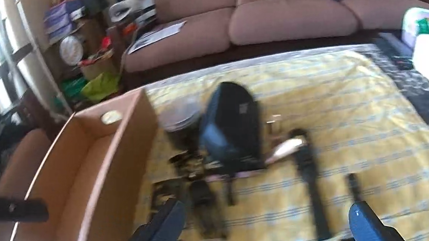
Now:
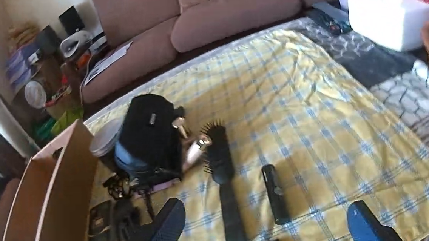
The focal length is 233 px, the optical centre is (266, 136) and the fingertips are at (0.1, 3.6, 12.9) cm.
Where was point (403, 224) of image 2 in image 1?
out of view
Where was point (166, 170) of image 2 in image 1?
[255, 160]
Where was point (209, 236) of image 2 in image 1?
[294, 228]
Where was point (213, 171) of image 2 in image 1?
[301, 169]
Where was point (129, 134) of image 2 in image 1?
[223, 119]
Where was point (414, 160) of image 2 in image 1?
out of view
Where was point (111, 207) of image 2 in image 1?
[184, 185]
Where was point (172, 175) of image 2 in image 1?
[256, 166]
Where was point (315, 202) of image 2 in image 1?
[387, 210]
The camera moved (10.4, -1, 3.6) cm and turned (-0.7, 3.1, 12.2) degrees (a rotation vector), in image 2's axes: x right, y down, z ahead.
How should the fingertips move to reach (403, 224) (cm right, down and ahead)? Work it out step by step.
In image 1: out of view, so can't triangulate
Depth ≈ 18.2 cm
Right of the camera ≈ 12.9 cm
Down from the camera ≈ 8.3 cm
From the fingertips = (right, down, depth) - fingertips = (12.9, 8.3, 18.2) - (0.1, 3.6, 12.9) = (12.8, 4.7, 5.3) cm
If I closed now, would that point be between the fingertips? no
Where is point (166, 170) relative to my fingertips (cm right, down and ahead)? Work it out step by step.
In image 1: (255, 160)
Lens distortion: too large to triangulate
Depth ≈ 28.4 cm
Right of the camera ≈ -13.1 cm
Down from the camera ≈ 4.4 cm
From the fingertips = (right, down, depth) - fingertips = (-13.1, 4.4, 28.4) - (0.1, 3.6, 12.9) = (-13.2, 0.8, 15.5) cm
If I closed now, would that point be between the fingertips? no
